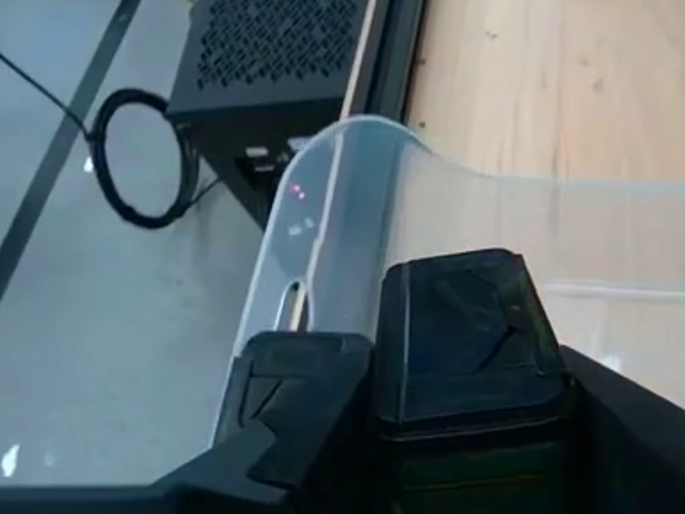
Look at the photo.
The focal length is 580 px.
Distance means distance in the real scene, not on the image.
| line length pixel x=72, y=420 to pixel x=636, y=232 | 48.3 inches |
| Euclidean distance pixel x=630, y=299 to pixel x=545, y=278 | 1.2 inches |
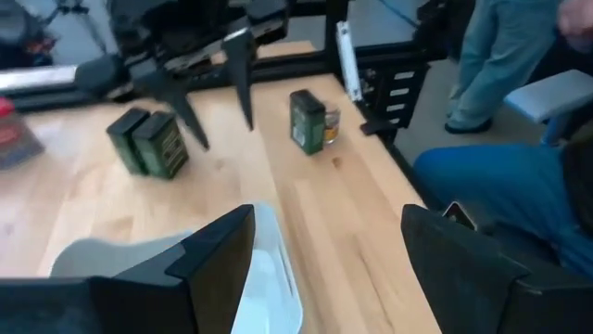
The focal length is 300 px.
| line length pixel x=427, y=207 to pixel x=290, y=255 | 7.6 inches |
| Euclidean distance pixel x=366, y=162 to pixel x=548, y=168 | 18.9 inches |
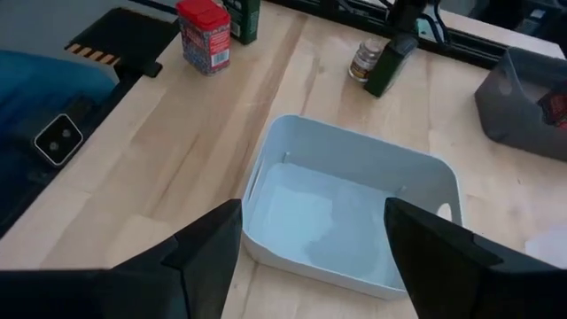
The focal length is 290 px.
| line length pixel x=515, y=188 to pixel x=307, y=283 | 13.0 inches |
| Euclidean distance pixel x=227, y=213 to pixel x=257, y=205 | 9.0 inches |
